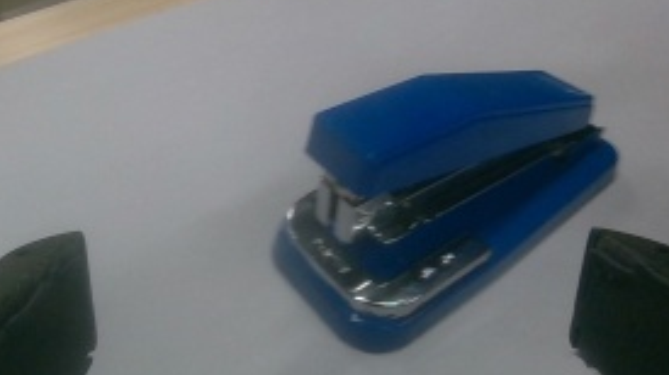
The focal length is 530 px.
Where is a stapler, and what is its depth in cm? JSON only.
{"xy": [461, 157], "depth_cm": 14.7}
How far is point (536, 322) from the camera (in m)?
0.161
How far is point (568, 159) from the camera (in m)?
0.194
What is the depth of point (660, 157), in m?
0.212
